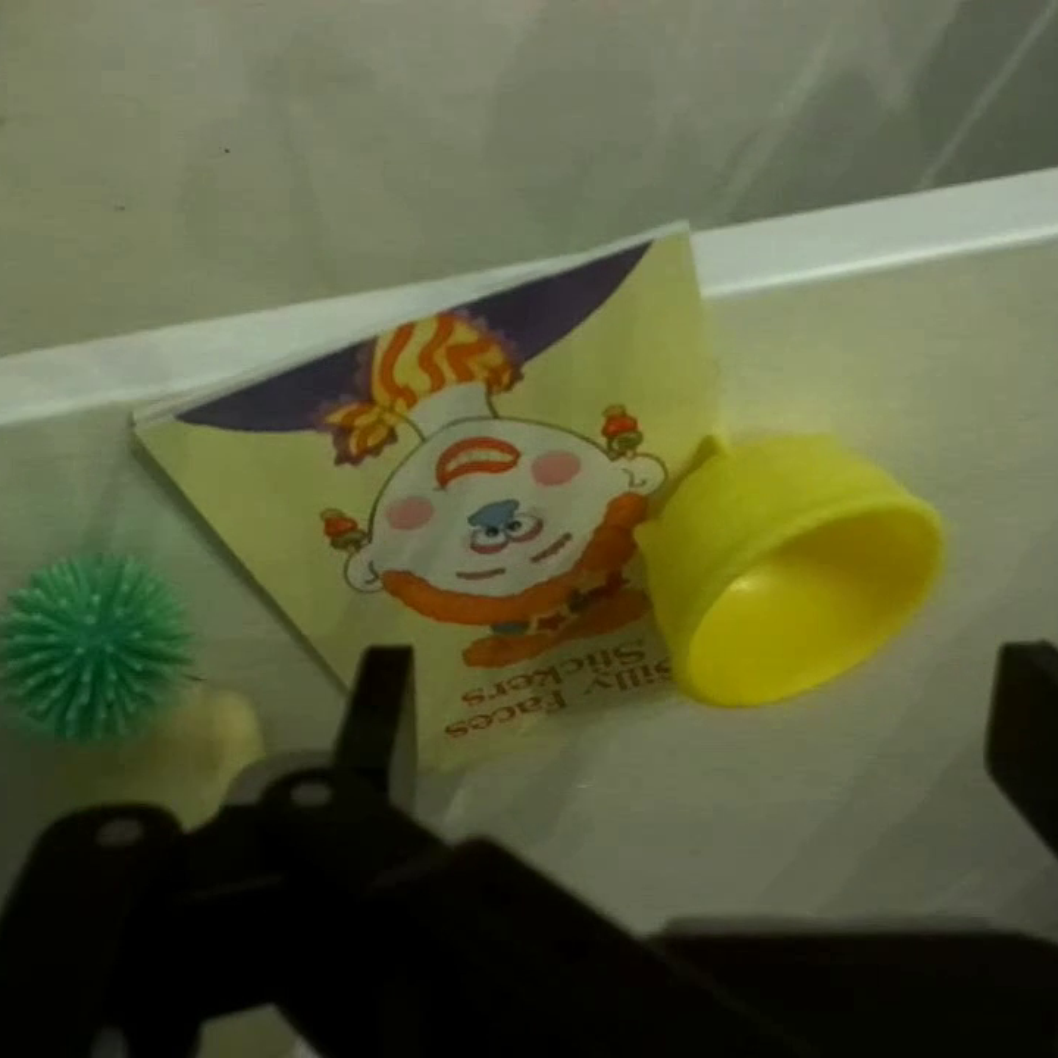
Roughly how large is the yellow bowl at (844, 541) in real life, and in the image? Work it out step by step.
Actual size: about 5.6 cm
Edges: (682, 687), (864, 460)
Size in pixels = sqrt((864 - 682)^2 + (687 - 460)^2) = 291 px
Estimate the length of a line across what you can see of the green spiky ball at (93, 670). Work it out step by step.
Actual size: about 3.6 cm
Edges: (75, 558), (105, 738)
Size in pixels = sqrt((105 - 75)^2 + (738 - 558)^2) = 182 px
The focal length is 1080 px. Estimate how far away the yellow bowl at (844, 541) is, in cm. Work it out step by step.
Depth = focal length * actual size / size in pixels = 1080 * 5.6 / 291 = 20.8 cm
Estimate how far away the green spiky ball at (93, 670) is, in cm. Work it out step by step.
Depth = focal length * actual size / size in pixels = 1080 * 3.6 / 182 = 21.4 cm
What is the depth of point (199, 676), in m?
0.254
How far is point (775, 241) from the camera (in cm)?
20.2
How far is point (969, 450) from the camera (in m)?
0.239
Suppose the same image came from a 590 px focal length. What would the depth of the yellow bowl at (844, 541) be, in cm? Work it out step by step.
Depth = focal length * actual size / size in pixels = 590 * 5.6 / 291 = 11.4 cm
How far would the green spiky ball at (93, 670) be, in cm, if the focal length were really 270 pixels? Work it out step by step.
Depth = focal length * actual size / size in pixels = 270 * 3.6 / 182 = 5.3 cm
